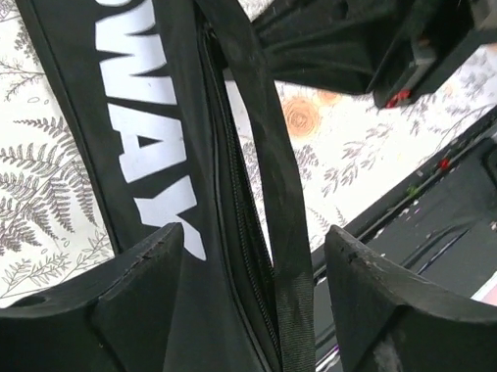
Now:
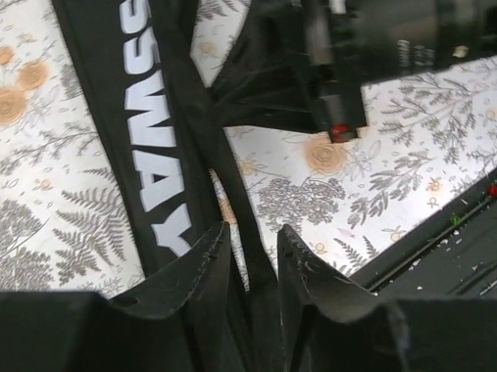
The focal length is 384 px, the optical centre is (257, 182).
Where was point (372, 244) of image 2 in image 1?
[342, 213]
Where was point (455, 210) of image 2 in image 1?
[412, 182]
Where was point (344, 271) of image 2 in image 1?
[315, 240]
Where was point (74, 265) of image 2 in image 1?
[5, 239]
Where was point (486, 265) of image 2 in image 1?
[437, 233]
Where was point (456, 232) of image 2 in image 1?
[415, 202]
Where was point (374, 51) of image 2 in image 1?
moved
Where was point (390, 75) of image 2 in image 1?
moved
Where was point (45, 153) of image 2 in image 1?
out of view
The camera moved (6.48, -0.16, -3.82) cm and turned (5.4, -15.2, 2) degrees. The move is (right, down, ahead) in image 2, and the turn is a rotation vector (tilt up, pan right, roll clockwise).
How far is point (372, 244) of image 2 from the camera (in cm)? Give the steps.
In image 1: (342, 213)
Lens distortion: small
Without the rotation = (342, 213) rotated by (-5.4, 15.2, -2) degrees = (462, 250)
Shift in x = 462 − 372 = 90 px
Pixels from centre = 462 − 257 = 205 px
Depth = (focal length × move right − pixels from centre × move ahead) ÷ shift = (384 × 6.48 − 205 × (-3.82)) ÷ 90 = (2488.32 − (-783.1)) ÷ 90 = 3271.42 ÷ 90 = 36.3 cm
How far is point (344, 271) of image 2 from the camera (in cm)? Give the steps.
In image 1: (315, 240)
Lens distortion: small
Without the rotation = (315, 240) rotated by (-5.4, 15.2, -2) degrees = (432, 280)
Shift in x = 432 − 344 = 88 px
Pixels from centre = 432 − 257 = 175 px
Depth = (focal length × move right − pixels from centre × move ahead) ÷ shift = (384 × 6.48 − 175 × (-3.82)) ÷ 88 = (2488.32 − (-668.5)) ÷ 88 = 3156.82 ÷ 88 = 35.9 cm
